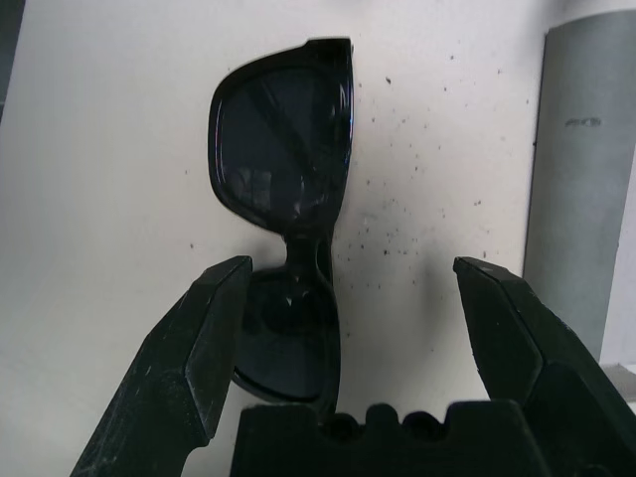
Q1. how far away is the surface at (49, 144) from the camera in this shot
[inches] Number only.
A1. 5.4

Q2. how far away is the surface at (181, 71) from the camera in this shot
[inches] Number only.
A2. 5.3

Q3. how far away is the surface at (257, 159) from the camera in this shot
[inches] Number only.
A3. 5.7

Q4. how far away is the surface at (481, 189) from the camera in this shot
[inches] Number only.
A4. 6.3

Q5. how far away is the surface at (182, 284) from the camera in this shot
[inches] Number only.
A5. 6.2

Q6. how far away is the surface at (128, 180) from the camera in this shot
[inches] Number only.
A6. 5.7

